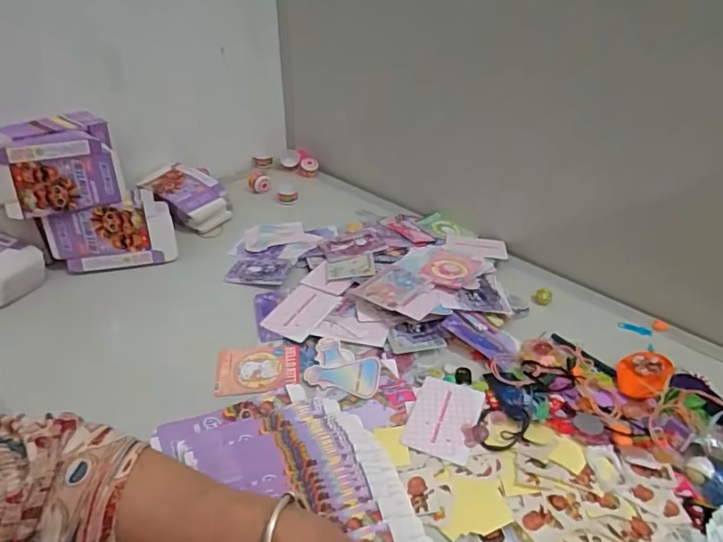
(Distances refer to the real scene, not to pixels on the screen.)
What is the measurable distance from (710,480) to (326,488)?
1.117 ft

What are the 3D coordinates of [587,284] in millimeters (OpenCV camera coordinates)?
(309, 19, 667)

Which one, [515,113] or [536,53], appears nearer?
[536,53]

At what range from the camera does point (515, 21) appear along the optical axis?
1.492 ft

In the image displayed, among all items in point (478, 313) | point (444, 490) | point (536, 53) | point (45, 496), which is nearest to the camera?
point (45, 496)

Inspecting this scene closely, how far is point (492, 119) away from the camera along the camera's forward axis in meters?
0.634

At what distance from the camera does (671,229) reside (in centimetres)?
58.1

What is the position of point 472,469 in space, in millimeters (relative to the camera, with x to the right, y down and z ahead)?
(100, 178, 442)

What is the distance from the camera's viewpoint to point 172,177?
78.9cm

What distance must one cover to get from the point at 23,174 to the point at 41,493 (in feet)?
1.402

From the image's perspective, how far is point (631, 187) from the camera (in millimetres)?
571

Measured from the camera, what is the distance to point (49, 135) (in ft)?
2.061

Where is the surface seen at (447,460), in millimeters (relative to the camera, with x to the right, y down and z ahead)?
(79, 172, 448)

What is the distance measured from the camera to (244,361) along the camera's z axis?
0.552 meters

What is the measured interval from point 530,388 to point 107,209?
22.16 inches

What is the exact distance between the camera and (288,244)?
738 mm

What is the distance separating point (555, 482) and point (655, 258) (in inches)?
13.43

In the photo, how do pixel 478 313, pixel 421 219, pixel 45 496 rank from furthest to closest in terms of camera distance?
pixel 421 219
pixel 478 313
pixel 45 496

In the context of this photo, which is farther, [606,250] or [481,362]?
[606,250]

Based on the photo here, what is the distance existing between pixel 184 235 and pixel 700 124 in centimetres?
68.8

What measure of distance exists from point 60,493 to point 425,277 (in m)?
0.440

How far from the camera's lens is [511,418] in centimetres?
47.7

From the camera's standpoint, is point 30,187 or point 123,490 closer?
point 123,490
